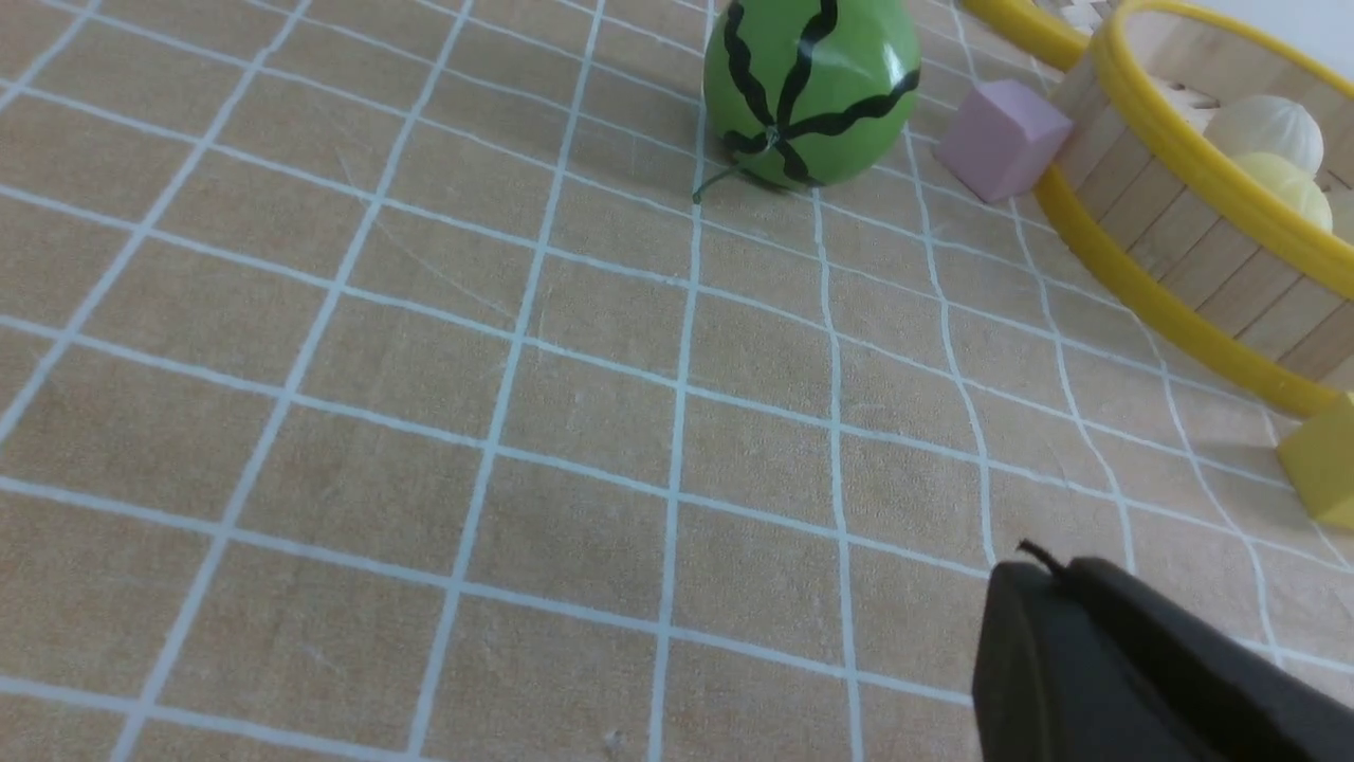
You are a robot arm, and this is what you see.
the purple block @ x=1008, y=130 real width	4 centimeters
